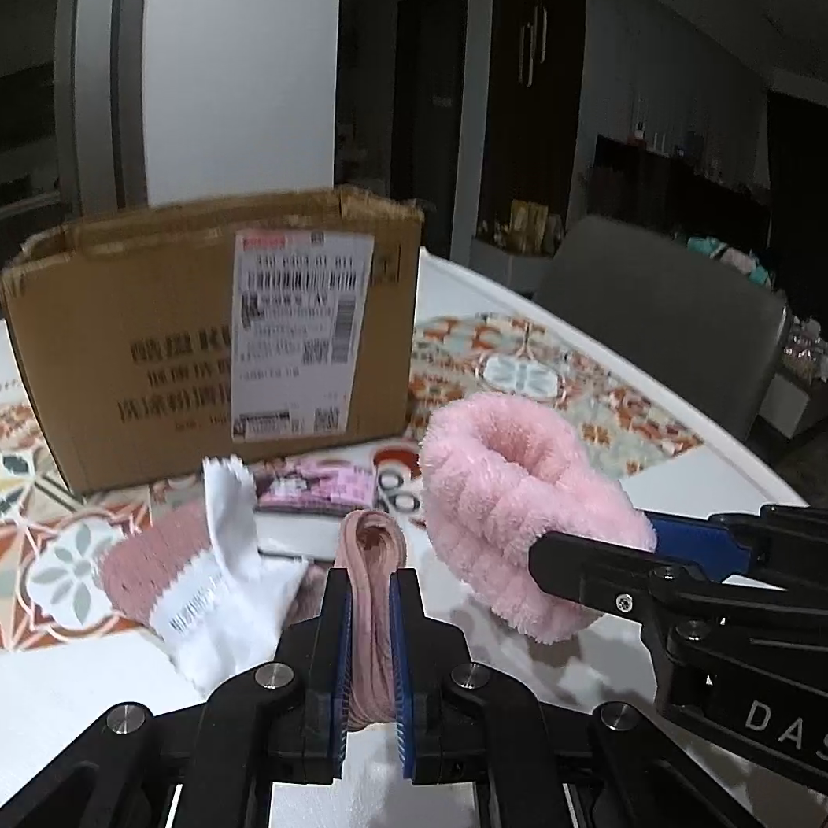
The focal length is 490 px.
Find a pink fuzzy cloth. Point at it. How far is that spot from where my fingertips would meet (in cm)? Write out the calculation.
Where the fingertips would meet: pixel (369, 586), depth ≈ 13.1 cm
Pink fuzzy cloth: pixel (509, 474), depth ≈ 14.2 cm
Forward = object depth - fingertip depth = 14.2 - 13.1 = 1.1 cm
Right of the fingertips ≈ 4.2 cm
Down from the fingertips ≈ -3.1 cm
Total distance = √(forward² + right² + down²) = √(1.1² + 4.2² + (-3.1)²) = 5.3 cm
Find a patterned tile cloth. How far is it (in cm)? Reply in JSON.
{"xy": [2, 559], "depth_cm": 22.5}
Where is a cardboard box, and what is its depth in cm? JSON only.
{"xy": [116, 307], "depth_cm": 21.0}
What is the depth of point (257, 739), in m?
0.066
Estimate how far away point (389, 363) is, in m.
0.291
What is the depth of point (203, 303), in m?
0.227
